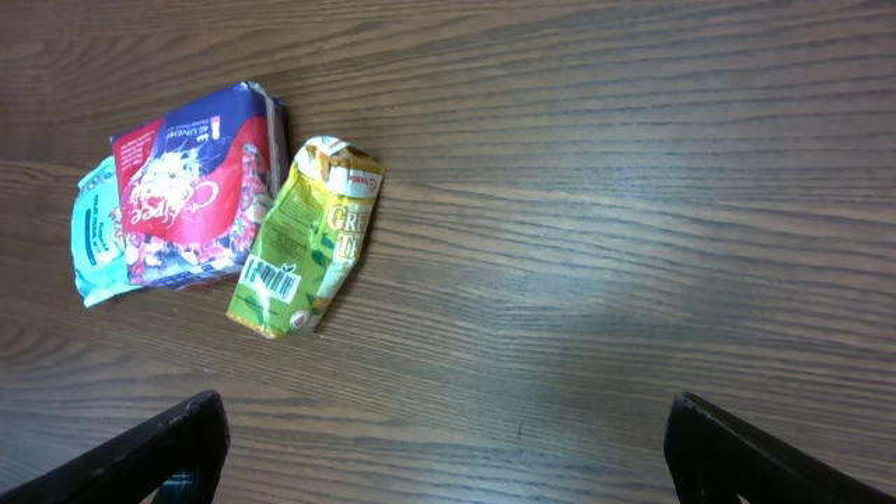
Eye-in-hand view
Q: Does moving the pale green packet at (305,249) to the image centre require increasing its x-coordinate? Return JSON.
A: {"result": "yes"}
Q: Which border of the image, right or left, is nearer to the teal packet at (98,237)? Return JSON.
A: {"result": "left"}
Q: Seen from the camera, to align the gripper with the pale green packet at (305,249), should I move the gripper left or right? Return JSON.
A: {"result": "left"}
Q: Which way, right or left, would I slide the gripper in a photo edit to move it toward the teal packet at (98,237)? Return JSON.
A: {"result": "left"}
